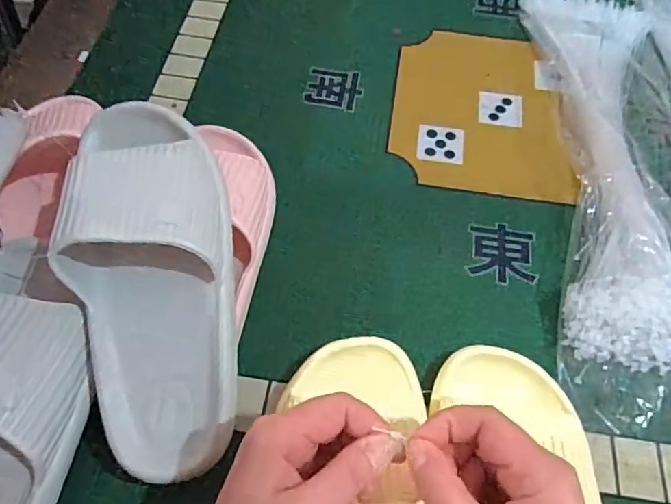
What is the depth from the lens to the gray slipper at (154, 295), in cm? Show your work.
Opposite edges: (131, 101), (154, 482)
True size across the view ≈ 24.9 cm
Size in pixels = sqrt((154 - 131)^2 + (482 - 101)^2) = 382 px
Focal length ≈ 540 px
Depth = focal length * true size / size in pixels = 540 * 24.9 / 382 = 35.2 cm
